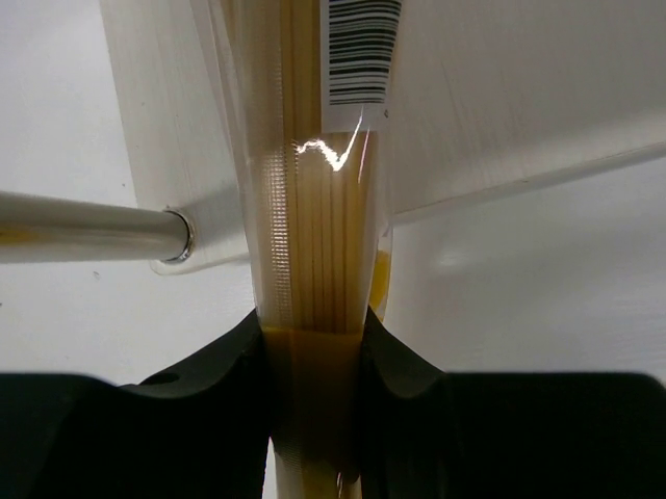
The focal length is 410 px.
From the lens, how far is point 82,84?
0.328 meters

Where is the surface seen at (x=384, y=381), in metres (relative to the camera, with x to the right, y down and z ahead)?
(0.009, 0.023, 0.073)

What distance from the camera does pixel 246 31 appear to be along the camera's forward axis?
0.283 feet

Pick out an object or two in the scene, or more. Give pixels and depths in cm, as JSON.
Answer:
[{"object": "metal leg", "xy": [84, 224], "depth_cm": 15.6}]

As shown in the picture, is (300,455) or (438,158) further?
(438,158)

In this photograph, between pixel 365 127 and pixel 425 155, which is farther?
pixel 425 155

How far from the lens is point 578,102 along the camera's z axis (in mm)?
169

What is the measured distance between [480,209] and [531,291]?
0.180ft

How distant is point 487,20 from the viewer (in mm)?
181

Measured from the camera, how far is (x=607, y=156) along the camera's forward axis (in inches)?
6.36

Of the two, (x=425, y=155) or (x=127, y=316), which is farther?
(x=127, y=316)

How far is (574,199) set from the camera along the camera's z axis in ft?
0.737

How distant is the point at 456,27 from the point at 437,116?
0.042 meters

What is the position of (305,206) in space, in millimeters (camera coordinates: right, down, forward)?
(-6, -10, 91)

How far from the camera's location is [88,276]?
32.7cm

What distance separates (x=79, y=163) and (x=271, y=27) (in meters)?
0.314

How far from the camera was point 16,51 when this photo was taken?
0.349 metres

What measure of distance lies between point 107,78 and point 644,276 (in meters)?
0.391
